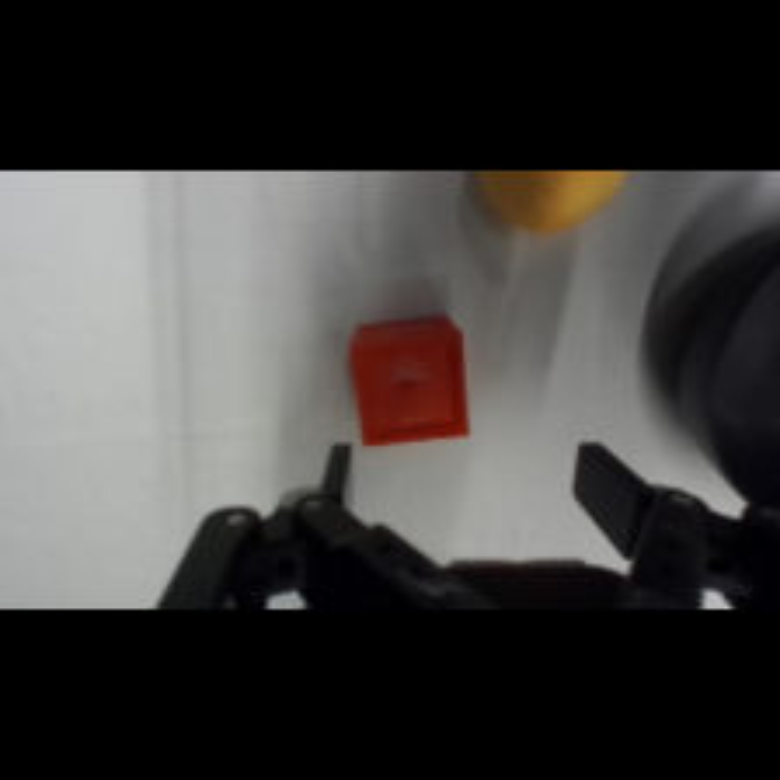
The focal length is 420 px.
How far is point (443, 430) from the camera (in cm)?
21.1
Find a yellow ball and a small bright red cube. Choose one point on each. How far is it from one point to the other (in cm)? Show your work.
Yellow ball: at (537, 200), depth: about 18.4 cm
Small bright red cube: at (409, 377), depth: about 20.4 cm
Difference in the image plane: about 9.5 cm
Depth difference = 20.4 - 18.4 = 2.0 cm
Straight-line distance = sqrt(difference in the image plane^2 + depth difference^2) = sqrt(9.5^2 + 2.0^2) = 9.7 cm
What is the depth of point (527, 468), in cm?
27.6
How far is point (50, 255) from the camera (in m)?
0.24
